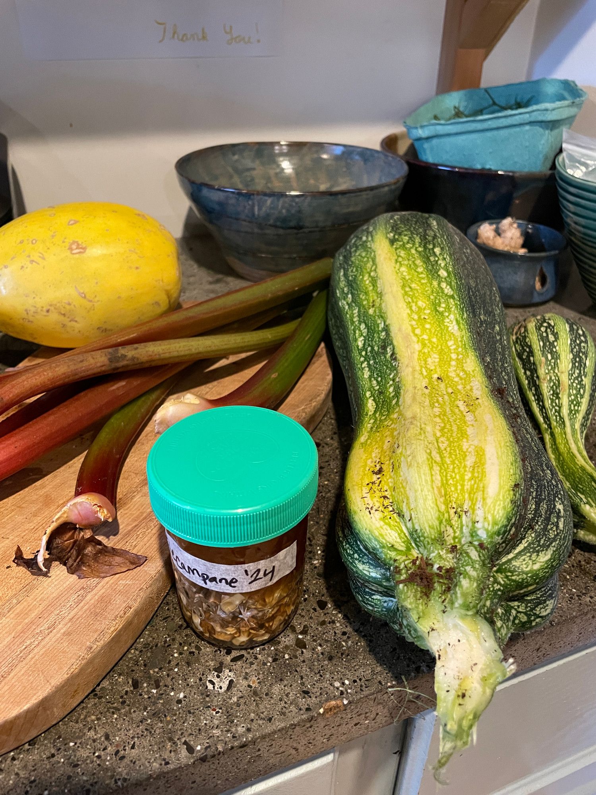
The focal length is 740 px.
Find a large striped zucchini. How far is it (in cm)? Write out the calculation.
Pixel: (440, 458)
Edges: (400, 216), (468, 741)
Size in the image = √((468 − 400)² + (741 − 216)²) = 529 px
Real size ≈ 23.1 cm
Distance = focal length × real size ÷ size in the image = 740 × 23.1 ÷ 529 = 32.3 cm
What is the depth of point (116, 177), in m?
0.637
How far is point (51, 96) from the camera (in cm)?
58.0
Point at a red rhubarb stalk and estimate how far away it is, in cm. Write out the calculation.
Pixel: (214, 309)
Edges: (2, 378), (329, 273)
Size in the image = √((329 − 2)² + (378 − 273)²) = 343 px
Real size ≈ 21.9 cm
Distance = focal length × real size ÷ size in the image = 740 × 21.9 ÷ 343 = 47.2 cm
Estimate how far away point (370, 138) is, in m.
0.707
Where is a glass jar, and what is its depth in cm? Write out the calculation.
Pixel: (235, 518)
Edges: (230, 406), (240, 647)
Size in the image = √((240 − 230)² + (647 − 406)²) = 241 px
Real size ≈ 10.0 cm
Distance = focal length × real size ÷ size in the image = 740 × 10.0 ÷ 241 = 30.7 cm
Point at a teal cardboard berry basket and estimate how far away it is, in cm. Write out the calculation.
Pixel: (497, 125)
Edges: (410, 137), (580, 109)
Size in the image = √((580 − 410)² + (137 − 109)²) = 172 px
Real size ≈ 13.8 cm
Distance = focal length × real size ÷ size in the image = 740 × 13.8 ÷ 172 = 59.4 cm
